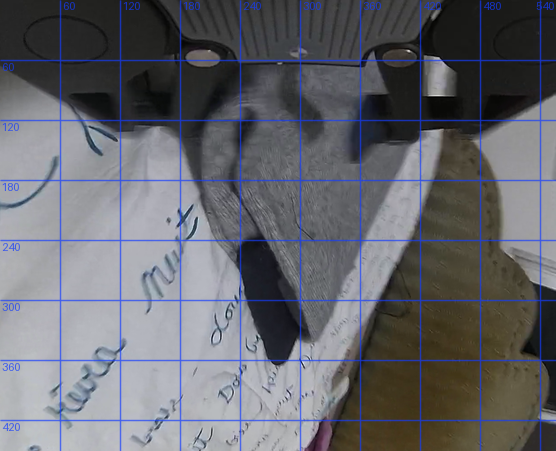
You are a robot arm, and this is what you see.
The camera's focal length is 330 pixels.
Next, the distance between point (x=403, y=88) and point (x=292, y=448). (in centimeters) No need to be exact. 48 cm
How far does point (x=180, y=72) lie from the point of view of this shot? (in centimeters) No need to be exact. 6 cm
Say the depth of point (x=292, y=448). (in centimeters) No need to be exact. 40 cm
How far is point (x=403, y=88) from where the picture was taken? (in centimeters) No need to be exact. 7 cm
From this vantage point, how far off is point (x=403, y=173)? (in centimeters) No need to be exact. 51 cm
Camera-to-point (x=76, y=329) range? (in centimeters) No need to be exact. 9 cm
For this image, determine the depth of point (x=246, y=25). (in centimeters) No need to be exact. 5 cm
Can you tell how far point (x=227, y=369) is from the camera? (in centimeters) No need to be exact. 20 cm
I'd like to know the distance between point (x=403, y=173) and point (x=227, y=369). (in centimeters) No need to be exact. 42 cm
